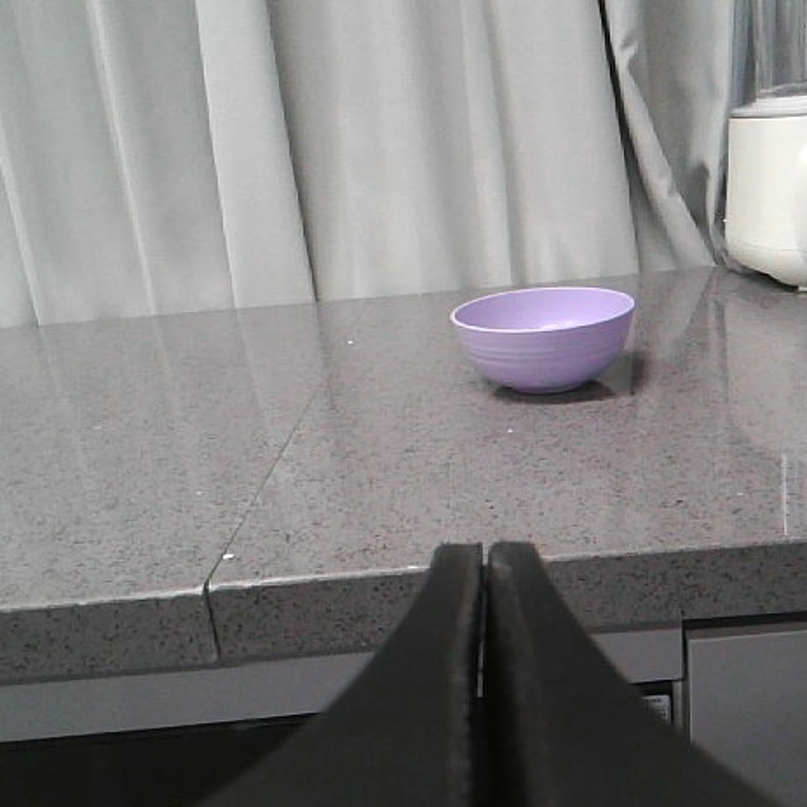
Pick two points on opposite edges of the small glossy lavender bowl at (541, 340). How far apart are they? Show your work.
Actual size ≈ 11.4 cm
Edges: (462, 345), (626, 335)
Size in the image = √((626 − 462)² + (345 − 335)²) = 164 px
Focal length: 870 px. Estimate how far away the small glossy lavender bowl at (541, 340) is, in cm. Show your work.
Distance = focal length × actual size ÷ size in the image = 870 × 11.4 ÷ 164 = 60.5 cm
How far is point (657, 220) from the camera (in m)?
1.02
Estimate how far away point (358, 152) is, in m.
1.00
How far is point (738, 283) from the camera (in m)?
0.93
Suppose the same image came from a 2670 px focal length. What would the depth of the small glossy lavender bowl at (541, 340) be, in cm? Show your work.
Distance = focal length × actual size ÷ size in the image = 2670 × 11.4 ÷ 164 = 185.6 cm
